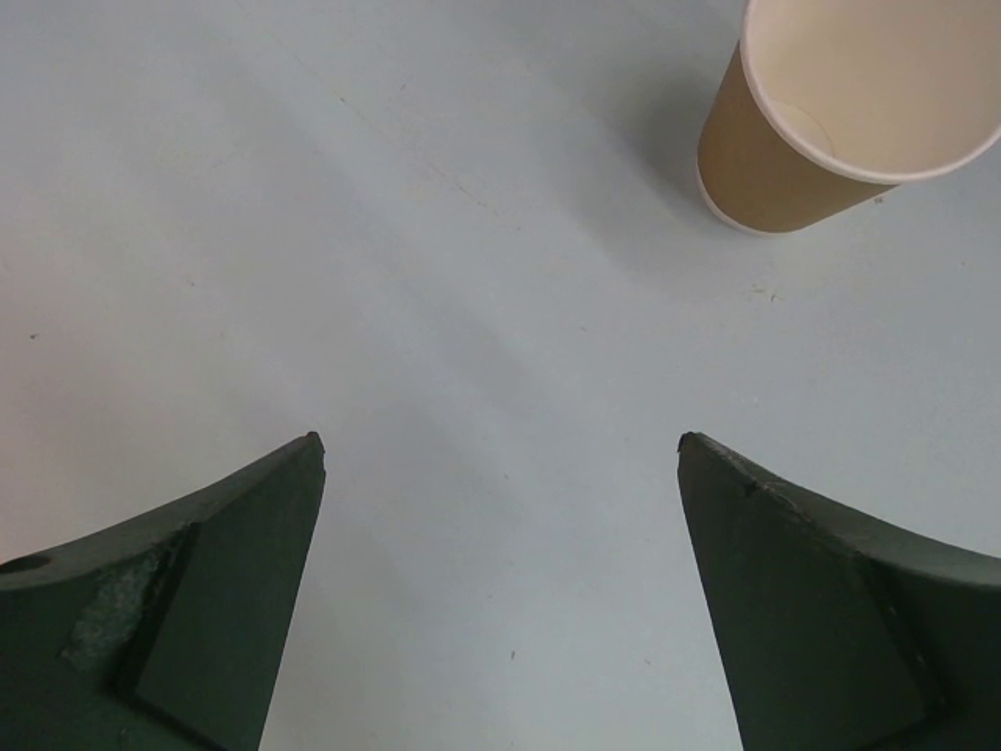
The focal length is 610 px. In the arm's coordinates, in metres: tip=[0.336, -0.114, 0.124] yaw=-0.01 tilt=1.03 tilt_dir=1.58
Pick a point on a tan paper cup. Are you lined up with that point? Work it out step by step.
Tan paper cup: at (850, 100)
Spot straight below the gripper: (508, 459)
Gap right in the image ≈ 0.145 m
Gap up in the image ≈ 0.147 m
Image right, in the arm's axes = (cos(yaw), sin(yaw)) = (cos(-0.01), sin(-0.01)) = (1.000, -0.010)
Image up, in the arm's axes = (-sin(yaw), cos(yaw)) = (0.010, 1.000)
Move = gap right × image right + gap up × image up = 0.145 × (1.000, -0.010) + 0.147 × (0.010, 1.000) = (0.146, 0.146) m
Goal = tip + move = (0.336, -0.114) + (0.146, 0.146) = (0.482, 0.032) m
Distance to move = √(0.146² + 0.146²) = 0.206 m
Lined up (within 0.02 m)? 0.206 ≥ 0.02, so no
